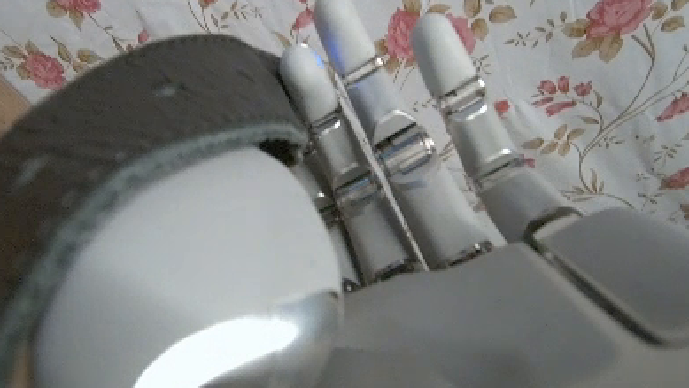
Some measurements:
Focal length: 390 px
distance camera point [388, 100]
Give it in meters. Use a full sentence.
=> Point [388, 100] is at a depth of 0.115 meters.
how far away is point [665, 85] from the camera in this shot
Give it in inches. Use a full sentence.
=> The distance between the lens and point [665, 85] is 18.4 inches.
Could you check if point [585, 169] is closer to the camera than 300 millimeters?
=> No
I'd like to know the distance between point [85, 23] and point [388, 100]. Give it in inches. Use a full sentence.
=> Going straight from point [85, 23] to point [388, 100] covers 17.1 inches.
